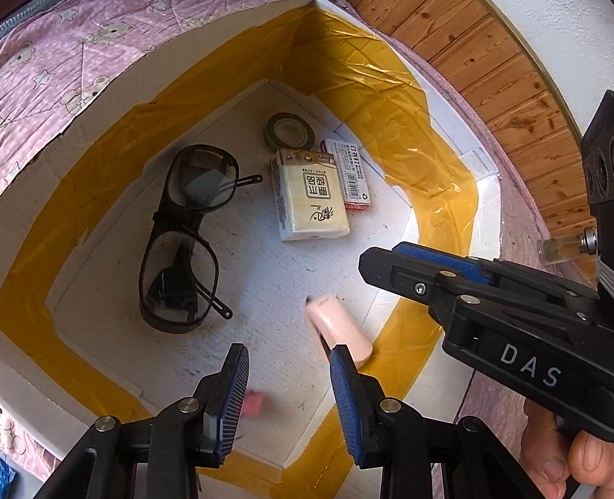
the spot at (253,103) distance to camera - 25 centimetres
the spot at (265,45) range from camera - 19 centimetres
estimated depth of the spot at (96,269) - 16 centimetres
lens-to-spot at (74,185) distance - 10 centimetres
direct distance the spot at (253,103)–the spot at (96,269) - 20 centimetres
